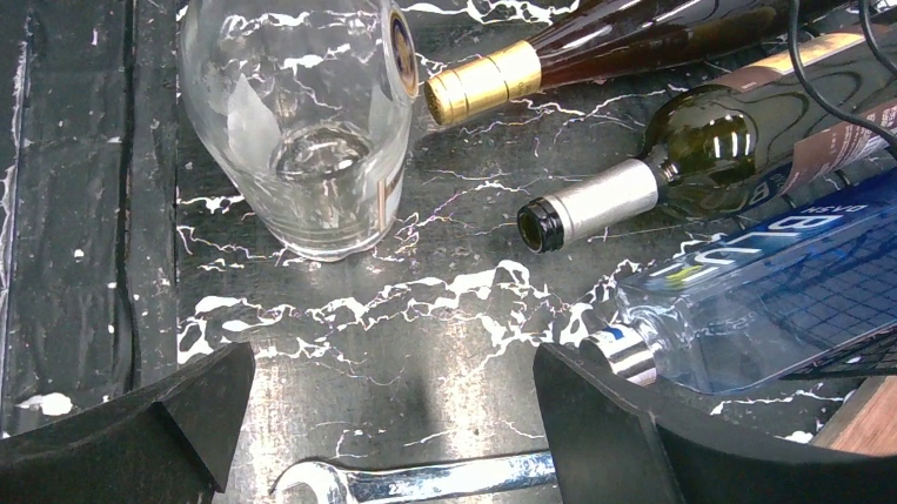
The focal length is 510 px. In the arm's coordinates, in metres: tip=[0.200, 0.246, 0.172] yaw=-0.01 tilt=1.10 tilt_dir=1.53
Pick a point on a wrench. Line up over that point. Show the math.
Wrench: at (352, 492)
Going straight down, the gripper lands at: (381, 378)
Gap right in the picture ≈ -0.016 m
Gap up in the picture ≈ -0.064 m
Picture right, in the arm's axes = (cos(yaw), sin(yaw)) = (cos(-0.01), sin(-0.01)) = (1.000, -0.010)
Picture up, in the arm's axes = (-sin(yaw), cos(yaw)) = (0.010, 1.000)
Move = gap right * picture right + gap up * picture up = -0.016 * (1.000, -0.010) + (-0.064) * (0.010, 1.000) = (-0.017, -0.064) m
New position = tip + move = (0.200, 0.246) + (-0.017, -0.064) = (0.183, 0.182) m
Length of the move = sqrt((-0.017)^2 + (-0.064)^2) = 0.066 m
Lined up to begin with (within 0.02 m)? 0.066 >= 0.02, so no
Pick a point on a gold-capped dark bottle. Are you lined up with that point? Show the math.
Gold-capped dark bottle: at (617, 38)
Going straight down, the gripper lands at: (381, 378)
Gap right in the picture ≈ 0.136 m
Gap up in the picture ≈ 0.187 m
Picture right, in the arm's axes = (cos(yaw), sin(yaw)) = (cos(-0.01), sin(-0.01)) = (1.000, -0.010)
Picture up, in the arm's axes = (-sin(yaw), cos(yaw)) = (0.010, 1.000)
Move = gap right * picture right + gap up * picture up = 0.136 * (1.000, -0.010) + 0.187 * (0.010, 1.000) = (0.138, 0.186) m
New position = tip + move = (0.200, 0.246) + (0.138, 0.186) = (0.338, 0.432) m
Length of the move = sqrt(0.138^2 + 0.186^2) = 0.232 m
Lined up (within 0.02 m)? 0.232 >= 0.02, so no
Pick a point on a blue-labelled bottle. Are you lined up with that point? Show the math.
Blue-labelled bottle: at (760, 304)
Going straight down, the gripper lands at: (381, 378)
Gap right in the picture ≈ 0.179 m
Gap up in the picture ≈ 0.028 m
Picture right, in the arm's axes = (cos(yaw), sin(yaw)) = (cos(-0.01), sin(-0.01)) = (1.000, -0.010)
Picture up, in the arm's axes = (-sin(yaw), cos(yaw)) = (0.010, 1.000)
Move = gap right * picture right + gap up * picture up = 0.179 * (1.000, -0.010) + 0.028 * (0.010, 1.000) = (0.179, 0.026) m
New position = tip + move = (0.200, 0.246) + (0.179, 0.026) = (0.379, 0.272) m
Length of the move = sqrt(0.179^2 + 0.026^2) = 0.181 m
Lined up (within 0.02 m)? 0.181 >= 0.02, so no
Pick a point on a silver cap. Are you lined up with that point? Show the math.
Silver cap: at (615, 347)
Going straight down, the gripper lands at: (381, 378)
Gap right in the picture ≈ 0.112 m
Gap up in the picture ≈ 0.010 m
Picture right, in the arm's axes = (cos(yaw), sin(yaw)) = (cos(-0.01), sin(-0.01)) = (1.000, -0.010)
Picture up, in the arm's axes = (-sin(yaw), cos(yaw)) = (0.010, 1.000)
Move = gap right * picture right + gap up * picture up = 0.112 * (1.000, -0.010) + 0.010 * (0.010, 1.000) = (0.112, 0.009) m
New position = tip + move = (0.200, 0.246) + (0.112, 0.009) = (0.312, 0.255) m
Length of the move = sqrt(0.112^2 + 0.009^2) = 0.112 m
Lined up (within 0.02 m)? 0.112 >= 0.02, so no
